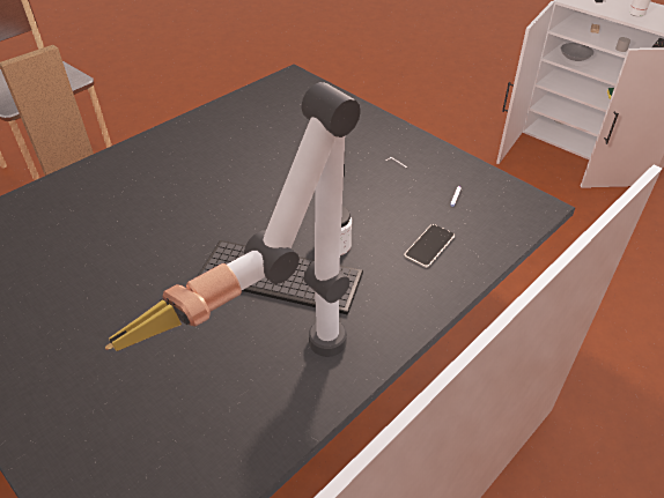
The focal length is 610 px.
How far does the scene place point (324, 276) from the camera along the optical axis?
3.622 ft

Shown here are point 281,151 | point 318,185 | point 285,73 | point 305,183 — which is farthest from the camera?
point 285,73

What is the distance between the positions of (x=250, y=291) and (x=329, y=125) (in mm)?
601

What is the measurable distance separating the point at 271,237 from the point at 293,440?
415 millimetres

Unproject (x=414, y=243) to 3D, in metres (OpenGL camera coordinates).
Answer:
(0.201, 0.015, -1.475)

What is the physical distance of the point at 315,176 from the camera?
905 millimetres

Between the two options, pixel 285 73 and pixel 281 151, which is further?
pixel 285 73

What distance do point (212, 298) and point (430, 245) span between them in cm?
71.7

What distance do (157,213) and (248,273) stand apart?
0.741 metres

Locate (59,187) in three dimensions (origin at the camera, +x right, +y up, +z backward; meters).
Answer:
(-0.726, 0.164, -1.648)

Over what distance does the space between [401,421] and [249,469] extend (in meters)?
0.325

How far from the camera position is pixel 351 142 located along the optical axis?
179.4cm

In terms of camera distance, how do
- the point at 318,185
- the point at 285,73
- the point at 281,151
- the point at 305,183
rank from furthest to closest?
the point at 285,73, the point at 281,151, the point at 318,185, the point at 305,183

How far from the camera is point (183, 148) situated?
1775 millimetres

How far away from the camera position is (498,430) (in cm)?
151.2

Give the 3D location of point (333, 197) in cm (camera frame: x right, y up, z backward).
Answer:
(0.3, 8.4, -98.0)

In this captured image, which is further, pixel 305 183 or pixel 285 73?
pixel 285 73

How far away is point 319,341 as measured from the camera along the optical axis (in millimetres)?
1235

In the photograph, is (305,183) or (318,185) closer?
(305,183)

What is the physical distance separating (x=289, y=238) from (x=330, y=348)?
1.219 ft

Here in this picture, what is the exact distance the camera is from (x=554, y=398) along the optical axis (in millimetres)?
1989

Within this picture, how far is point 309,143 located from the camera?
2.917 feet

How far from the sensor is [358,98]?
6.467 feet
